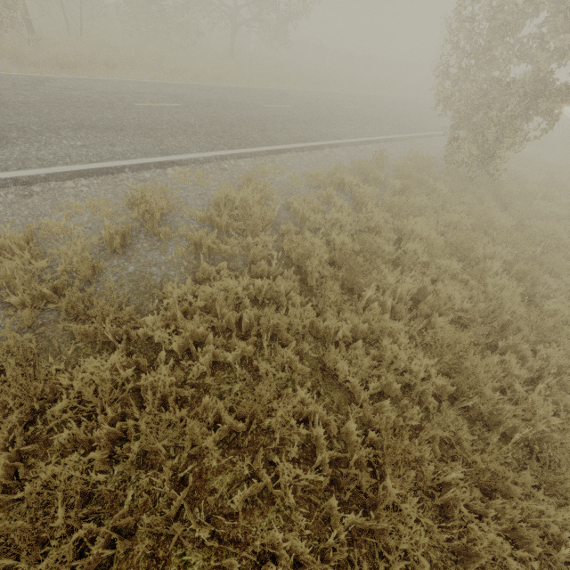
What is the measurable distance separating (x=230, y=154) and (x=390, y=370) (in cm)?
676

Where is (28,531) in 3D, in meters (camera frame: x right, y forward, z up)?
(-1.87, 2.08, -1.80)

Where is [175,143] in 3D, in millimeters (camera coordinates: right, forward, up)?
(-2834, 7402, 3666)

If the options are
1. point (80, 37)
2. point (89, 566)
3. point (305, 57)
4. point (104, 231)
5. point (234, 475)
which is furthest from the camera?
point (305, 57)

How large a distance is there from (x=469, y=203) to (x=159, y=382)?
32.5 feet

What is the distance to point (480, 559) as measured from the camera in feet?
8.01

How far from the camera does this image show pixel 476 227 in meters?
7.39

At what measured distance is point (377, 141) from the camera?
11.6 metres

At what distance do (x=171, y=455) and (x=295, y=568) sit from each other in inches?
57.7

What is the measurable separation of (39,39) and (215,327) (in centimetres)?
1669

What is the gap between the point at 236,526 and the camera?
8.31 feet

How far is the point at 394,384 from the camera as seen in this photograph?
3547 mm

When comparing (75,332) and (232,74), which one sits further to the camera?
(232,74)

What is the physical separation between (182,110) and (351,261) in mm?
8152

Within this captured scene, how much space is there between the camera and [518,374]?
13.2ft

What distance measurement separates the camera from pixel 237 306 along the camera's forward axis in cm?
423

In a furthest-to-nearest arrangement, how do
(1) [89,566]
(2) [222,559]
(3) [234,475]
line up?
(3) [234,475], (2) [222,559], (1) [89,566]

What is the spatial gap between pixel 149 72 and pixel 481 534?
58.6ft

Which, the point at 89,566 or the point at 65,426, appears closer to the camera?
the point at 89,566

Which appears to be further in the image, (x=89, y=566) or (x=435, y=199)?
(x=435, y=199)

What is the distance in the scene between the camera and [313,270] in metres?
4.68

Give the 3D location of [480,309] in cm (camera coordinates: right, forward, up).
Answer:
(340, 496, -43)

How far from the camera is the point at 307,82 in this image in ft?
60.4
